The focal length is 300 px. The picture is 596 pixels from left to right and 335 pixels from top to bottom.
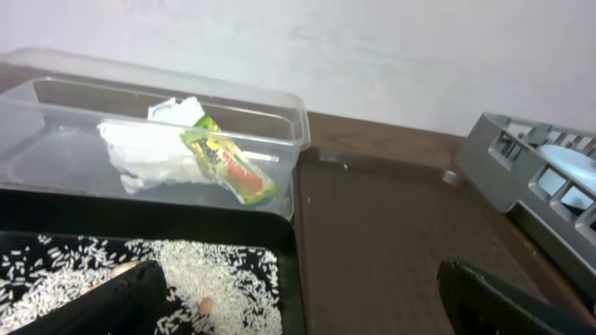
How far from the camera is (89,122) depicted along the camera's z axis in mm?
270

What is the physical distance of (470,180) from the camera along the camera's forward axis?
0.531 m

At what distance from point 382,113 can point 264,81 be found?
0.260m

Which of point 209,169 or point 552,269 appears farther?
point 552,269

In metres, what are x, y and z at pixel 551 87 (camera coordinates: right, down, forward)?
(0.553, -0.179, 0.657)

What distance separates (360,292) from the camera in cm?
28.8

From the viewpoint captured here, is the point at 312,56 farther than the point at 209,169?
Yes

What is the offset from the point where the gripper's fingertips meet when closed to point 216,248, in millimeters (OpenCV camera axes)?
(-80, 45, 198)

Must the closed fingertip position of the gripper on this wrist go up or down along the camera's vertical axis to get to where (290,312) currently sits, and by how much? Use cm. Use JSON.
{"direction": "down", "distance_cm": 8.8}

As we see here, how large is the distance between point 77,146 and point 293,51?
0.379 m

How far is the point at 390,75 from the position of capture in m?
0.605

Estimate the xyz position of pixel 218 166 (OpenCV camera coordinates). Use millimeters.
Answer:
(-87, -2, 324)

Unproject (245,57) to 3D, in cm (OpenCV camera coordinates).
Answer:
(-10.0, -20.4, 55.5)

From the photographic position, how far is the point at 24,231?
0.261 metres

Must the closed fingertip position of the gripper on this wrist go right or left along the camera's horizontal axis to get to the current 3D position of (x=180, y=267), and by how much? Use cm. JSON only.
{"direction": "left", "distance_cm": 10.5}

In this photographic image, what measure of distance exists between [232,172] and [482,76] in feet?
1.903

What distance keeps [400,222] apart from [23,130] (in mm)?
439

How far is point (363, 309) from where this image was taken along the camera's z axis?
0.899 feet

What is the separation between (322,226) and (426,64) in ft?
1.422

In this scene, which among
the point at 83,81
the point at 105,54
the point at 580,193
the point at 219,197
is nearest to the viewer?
the point at 219,197

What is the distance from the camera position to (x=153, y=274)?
0.092 metres

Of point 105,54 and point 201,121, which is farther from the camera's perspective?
point 105,54

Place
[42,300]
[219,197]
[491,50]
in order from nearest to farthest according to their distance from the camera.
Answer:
1. [42,300]
2. [219,197]
3. [491,50]

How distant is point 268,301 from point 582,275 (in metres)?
0.372

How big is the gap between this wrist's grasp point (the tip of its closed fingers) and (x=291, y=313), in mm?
182

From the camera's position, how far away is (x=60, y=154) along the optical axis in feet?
1.070

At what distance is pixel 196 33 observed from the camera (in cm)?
52.5
